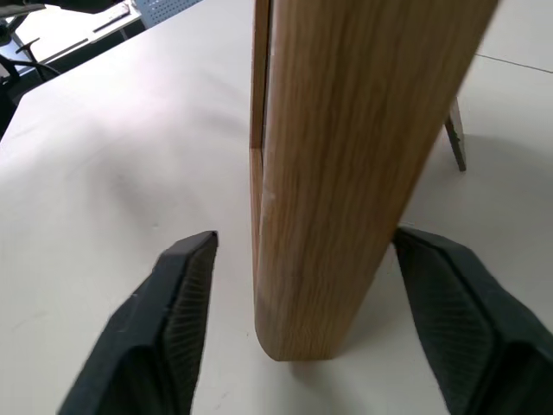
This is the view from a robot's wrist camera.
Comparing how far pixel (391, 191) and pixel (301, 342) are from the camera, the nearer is pixel (391, 191).
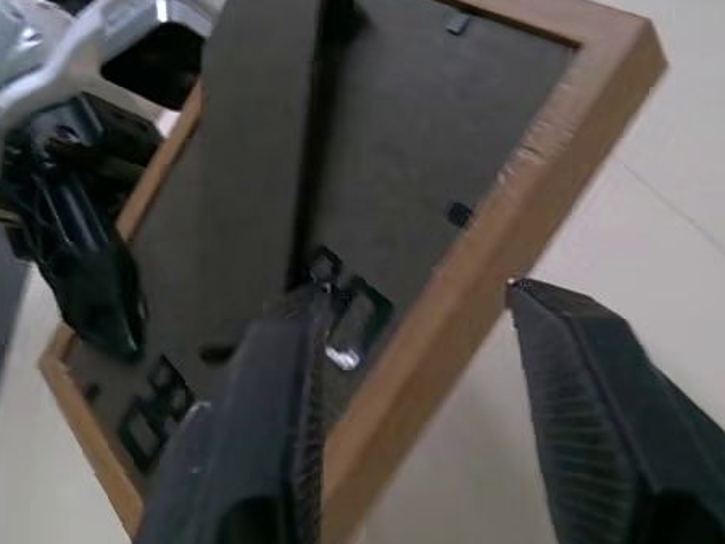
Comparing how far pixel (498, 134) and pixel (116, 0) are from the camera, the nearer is pixel (498, 134).
